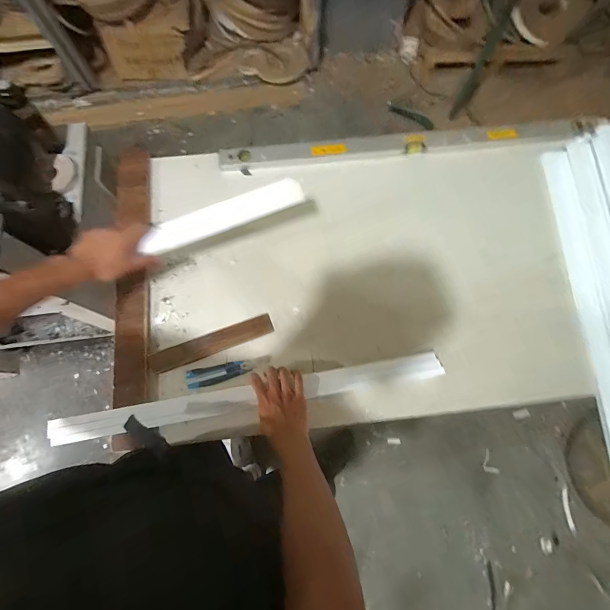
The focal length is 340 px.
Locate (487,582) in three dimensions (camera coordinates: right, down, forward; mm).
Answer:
(689, 1046, 1283)

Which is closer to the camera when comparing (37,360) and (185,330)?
(185,330)

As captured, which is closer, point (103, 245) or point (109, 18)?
point (103, 245)

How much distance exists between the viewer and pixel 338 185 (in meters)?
0.851

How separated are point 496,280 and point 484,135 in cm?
38.3

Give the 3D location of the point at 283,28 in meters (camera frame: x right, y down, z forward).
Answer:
(-0.117, -1.521, 1.871)

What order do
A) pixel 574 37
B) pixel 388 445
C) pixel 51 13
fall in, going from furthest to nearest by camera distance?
pixel 574 37 > pixel 51 13 > pixel 388 445

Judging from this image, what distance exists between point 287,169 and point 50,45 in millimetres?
1778

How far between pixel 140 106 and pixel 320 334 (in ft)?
6.247

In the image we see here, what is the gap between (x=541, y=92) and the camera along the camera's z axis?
201.9cm

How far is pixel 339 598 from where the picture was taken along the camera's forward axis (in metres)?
0.325

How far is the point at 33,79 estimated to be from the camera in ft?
6.047

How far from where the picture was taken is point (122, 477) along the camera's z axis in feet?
1.459

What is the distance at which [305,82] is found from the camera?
188.0cm

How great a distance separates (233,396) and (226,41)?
212.0 centimetres

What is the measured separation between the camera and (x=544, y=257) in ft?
2.733

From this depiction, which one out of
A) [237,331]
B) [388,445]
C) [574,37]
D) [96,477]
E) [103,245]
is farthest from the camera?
[574,37]

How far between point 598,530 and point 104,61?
3187 millimetres

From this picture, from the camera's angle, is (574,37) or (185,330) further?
(574,37)

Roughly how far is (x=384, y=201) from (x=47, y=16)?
195.9 cm

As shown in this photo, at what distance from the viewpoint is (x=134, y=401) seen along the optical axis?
694 mm

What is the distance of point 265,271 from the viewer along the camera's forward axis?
0.813m

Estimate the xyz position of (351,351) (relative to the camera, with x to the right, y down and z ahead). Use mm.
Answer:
(105, 103, 763)
